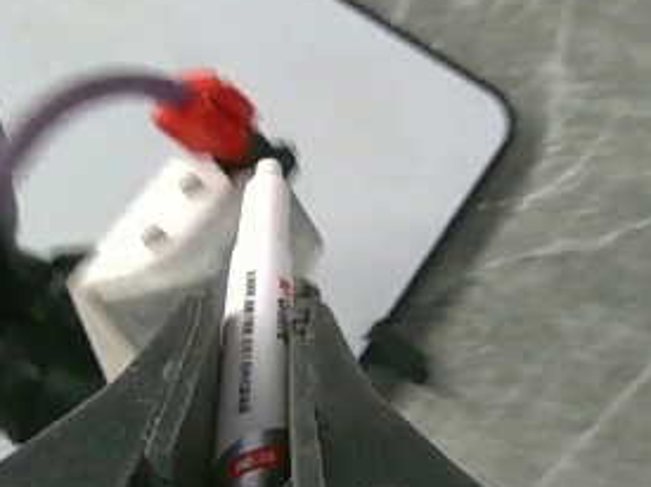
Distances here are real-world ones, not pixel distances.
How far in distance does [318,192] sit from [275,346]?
0.406m

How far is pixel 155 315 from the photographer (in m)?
0.240

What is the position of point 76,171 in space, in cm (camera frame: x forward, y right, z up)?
(53.4, -13.1, 3.8)

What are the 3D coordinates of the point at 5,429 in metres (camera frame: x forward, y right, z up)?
(0.311, -0.097, -0.056)

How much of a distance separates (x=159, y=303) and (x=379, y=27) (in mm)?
355

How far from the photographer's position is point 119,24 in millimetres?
553

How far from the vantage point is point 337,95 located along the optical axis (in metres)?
0.549

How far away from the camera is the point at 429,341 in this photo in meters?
0.537

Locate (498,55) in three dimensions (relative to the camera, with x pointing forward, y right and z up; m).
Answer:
(0.599, 0.100, 0.110)

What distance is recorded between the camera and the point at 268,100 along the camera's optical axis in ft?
1.794

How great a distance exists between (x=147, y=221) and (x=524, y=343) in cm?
31.2

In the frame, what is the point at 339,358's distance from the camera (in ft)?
0.392

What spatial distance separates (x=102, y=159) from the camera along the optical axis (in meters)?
0.536

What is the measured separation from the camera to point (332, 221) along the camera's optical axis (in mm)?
533

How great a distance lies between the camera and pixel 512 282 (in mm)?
533

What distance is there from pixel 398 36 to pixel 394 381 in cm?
18.5
